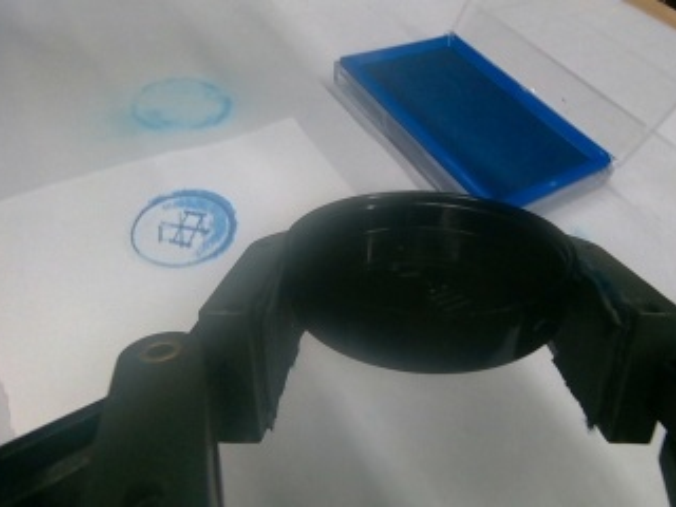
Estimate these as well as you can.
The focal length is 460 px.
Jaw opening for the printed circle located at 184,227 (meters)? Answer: Maybe 0.041m.
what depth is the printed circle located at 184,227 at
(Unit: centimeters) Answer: Around 19.0cm.
